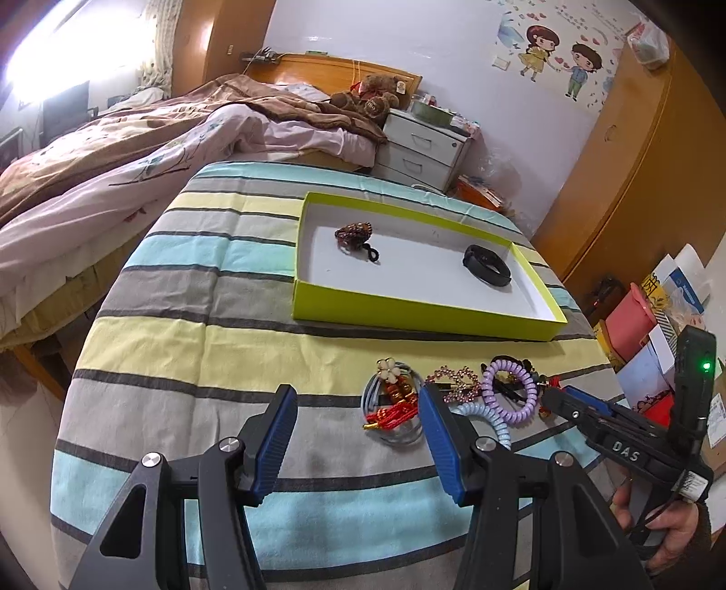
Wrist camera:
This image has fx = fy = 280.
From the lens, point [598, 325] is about 76.7 centimetres away.
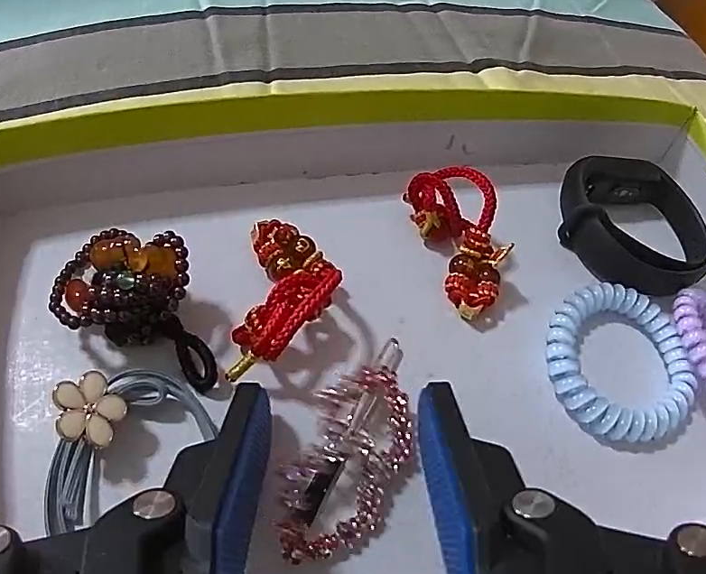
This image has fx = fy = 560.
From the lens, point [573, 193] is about 17.3 centimetres away.
